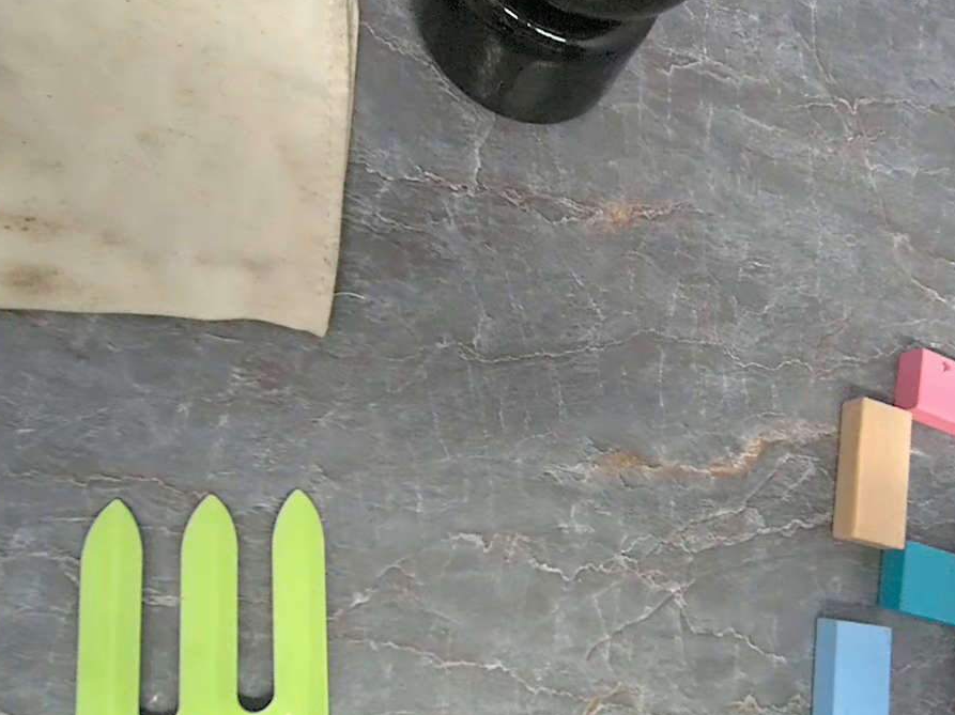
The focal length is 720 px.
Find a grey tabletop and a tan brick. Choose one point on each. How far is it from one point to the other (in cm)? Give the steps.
Grey tabletop: pixel (541, 437), depth ≈ 28.0 cm
Tan brick: pixel (871, 469), depth ≈ 31.9 cm
Gap across the image ≈ 14.5 cm
Depth gap = 31.9 - 28.0 = 3.9 cm
Straight-line distance = √(gap across the image² + depth gap²) = √(14.5² + 3.9²) = 15.0 cm
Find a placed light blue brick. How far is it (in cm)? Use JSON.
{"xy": [852, 701], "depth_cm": 29.6}
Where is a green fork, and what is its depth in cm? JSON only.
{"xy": [202, 669], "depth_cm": 22.3}
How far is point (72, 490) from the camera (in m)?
0.222
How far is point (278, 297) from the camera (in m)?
0.246
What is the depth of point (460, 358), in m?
0.272
